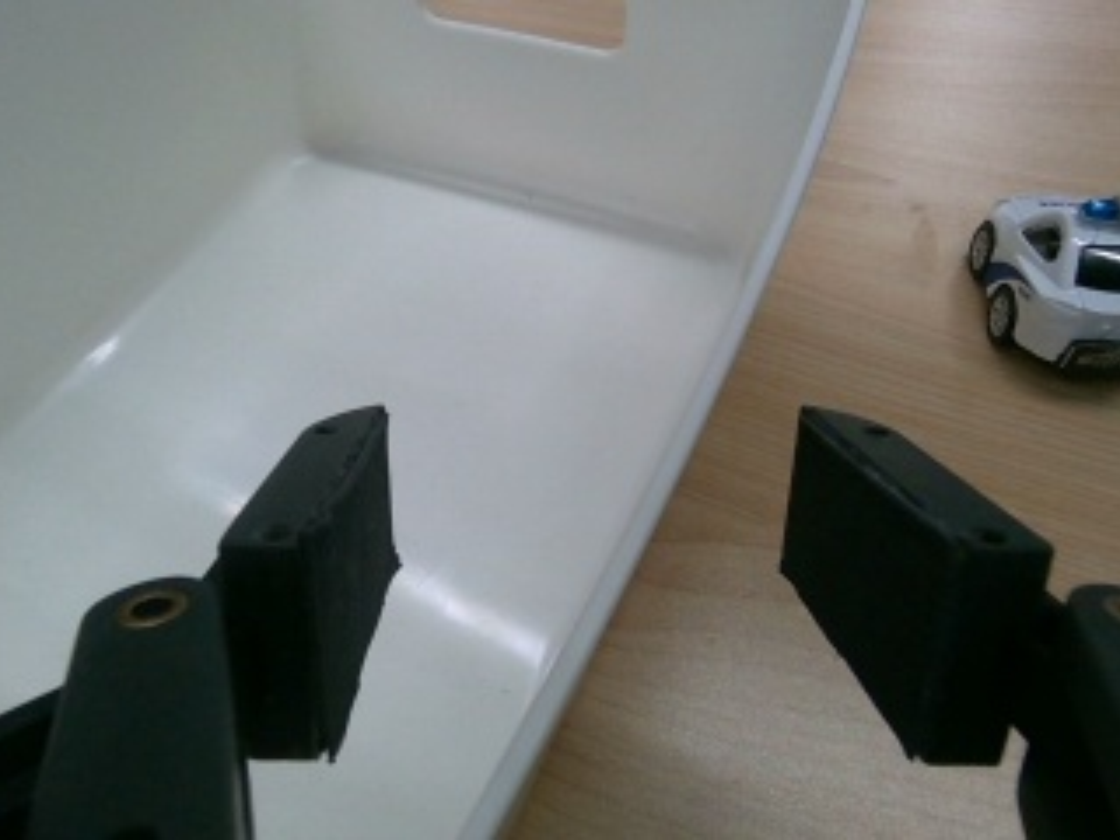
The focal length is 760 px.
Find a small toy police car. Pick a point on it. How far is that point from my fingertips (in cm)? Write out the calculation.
Where the fingertips would meet: pixel (584, 463), depth: about 11.2 cm
Small toy police car: pixel (1079, 267), depth: about 19.2 cm
Ahead = object depth - fingertip depth = 19.2 - 11.2 = 8.0 cm
Right of the fingertips: about 13.3 cm
Down from the fingertips: about -4.5 cm
Straight-line distance = sqrt(ahead^2 + right^2 + down^2) = sqrt(8.0^2 + 13.3^2 + (-4.5)^2) = 16.2 cm
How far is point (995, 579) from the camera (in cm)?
6.9
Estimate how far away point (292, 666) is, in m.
0.071
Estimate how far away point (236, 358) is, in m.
0.237
